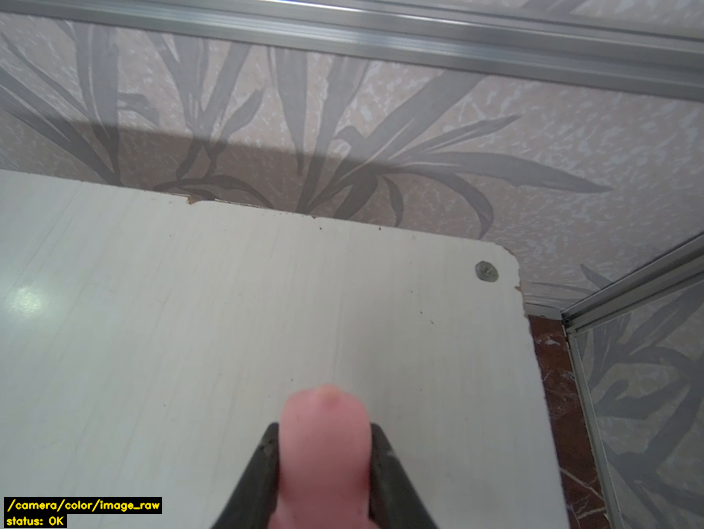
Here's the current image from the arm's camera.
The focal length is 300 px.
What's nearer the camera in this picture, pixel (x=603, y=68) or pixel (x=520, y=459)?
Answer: The closer one is pixel (x=520, y=459).
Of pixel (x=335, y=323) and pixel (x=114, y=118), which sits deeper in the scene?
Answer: Pixel (x=114, y=118) is deeper.
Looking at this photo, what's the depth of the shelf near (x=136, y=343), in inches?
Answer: The depth is 5.1 inches.
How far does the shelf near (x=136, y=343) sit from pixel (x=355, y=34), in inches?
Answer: Around 9.9 inches, point to point.
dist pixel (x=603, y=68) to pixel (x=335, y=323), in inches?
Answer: I'd say 10.7 inches.
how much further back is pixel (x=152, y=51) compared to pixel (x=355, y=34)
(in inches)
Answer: That's about 1.8 inches.
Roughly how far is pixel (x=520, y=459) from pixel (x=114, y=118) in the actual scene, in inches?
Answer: It's about 19.4 inches.
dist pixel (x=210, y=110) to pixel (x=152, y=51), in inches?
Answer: The distance is about 2.8 inches.
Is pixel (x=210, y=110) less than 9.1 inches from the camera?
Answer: No.
